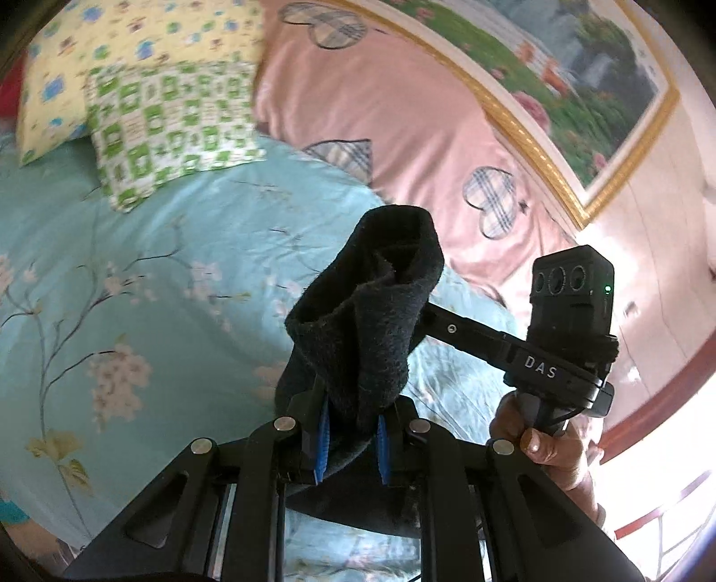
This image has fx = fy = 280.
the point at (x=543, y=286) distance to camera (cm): 18.3
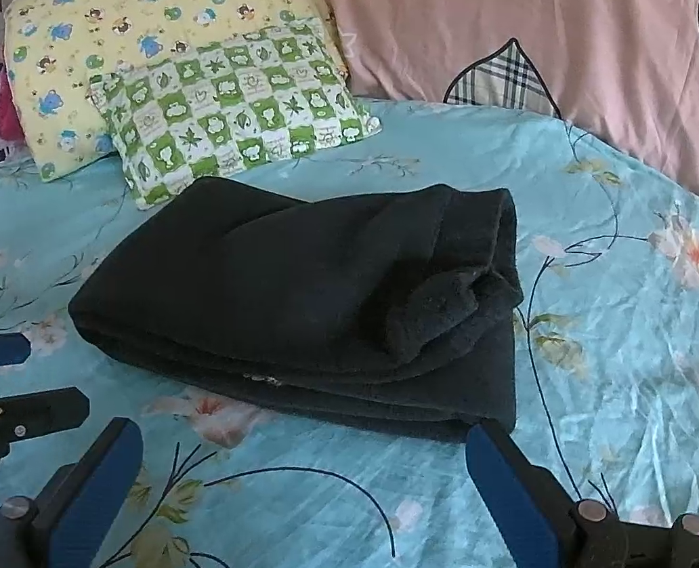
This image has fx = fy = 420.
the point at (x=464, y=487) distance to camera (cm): 17.1
